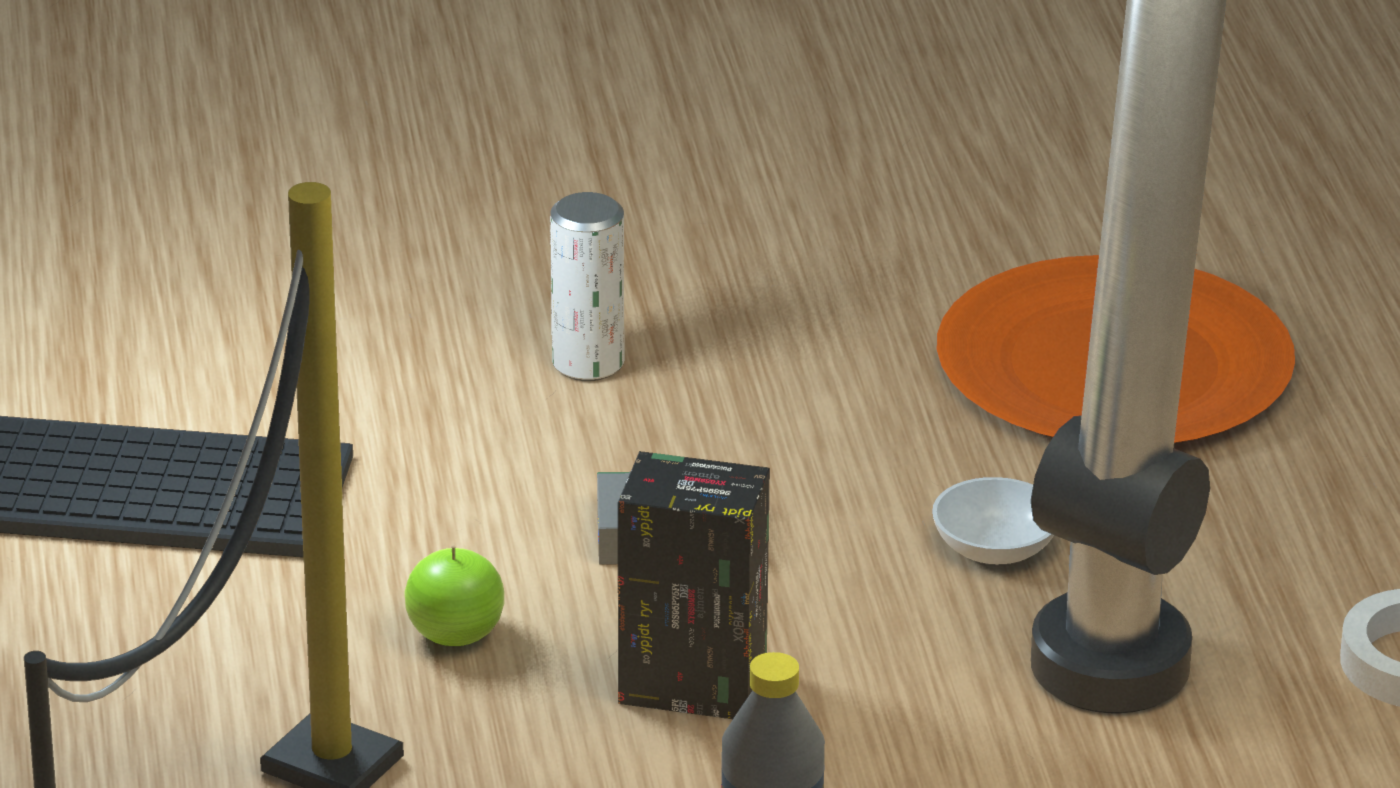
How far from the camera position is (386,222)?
155.89 inches

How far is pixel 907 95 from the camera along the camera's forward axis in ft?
13.556

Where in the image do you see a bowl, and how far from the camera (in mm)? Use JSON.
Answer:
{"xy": [989, 520], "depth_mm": 3611}

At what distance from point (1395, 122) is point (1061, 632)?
81.5 centimetres

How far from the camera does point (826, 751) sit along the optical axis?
133.51 inches

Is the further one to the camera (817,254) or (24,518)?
(817,254)

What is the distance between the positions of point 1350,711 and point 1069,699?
0.615 feet

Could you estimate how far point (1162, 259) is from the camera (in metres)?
3.277

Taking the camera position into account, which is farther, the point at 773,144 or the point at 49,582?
the point at 773,144

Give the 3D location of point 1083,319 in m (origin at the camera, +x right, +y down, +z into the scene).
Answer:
(0.285, -0.055, 3.839)

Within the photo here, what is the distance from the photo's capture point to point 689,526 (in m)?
3.344

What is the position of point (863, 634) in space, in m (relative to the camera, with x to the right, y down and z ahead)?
(0.111, 0.163, 3.503)

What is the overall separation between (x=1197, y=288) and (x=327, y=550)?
2.848ft

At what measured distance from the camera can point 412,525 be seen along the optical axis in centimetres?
361.1

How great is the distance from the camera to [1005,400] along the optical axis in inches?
146.83

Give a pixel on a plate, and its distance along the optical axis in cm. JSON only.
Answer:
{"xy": [1045, 341], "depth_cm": 381.3}

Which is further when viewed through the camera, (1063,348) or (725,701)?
(1063,348)

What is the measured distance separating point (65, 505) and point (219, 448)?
0.413 ft

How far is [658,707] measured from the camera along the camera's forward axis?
3.428 m
